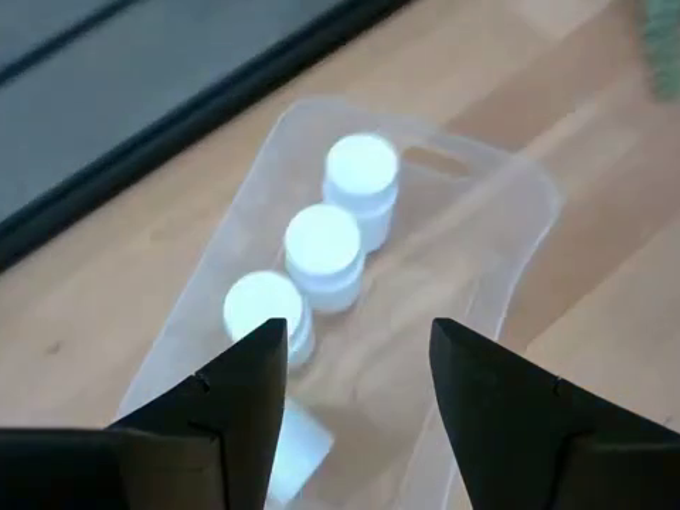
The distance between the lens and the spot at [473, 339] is 3.6 inches.
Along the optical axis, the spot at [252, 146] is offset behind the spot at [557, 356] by 1.9 inches.
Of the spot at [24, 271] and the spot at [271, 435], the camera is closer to the spot at [271, 435].
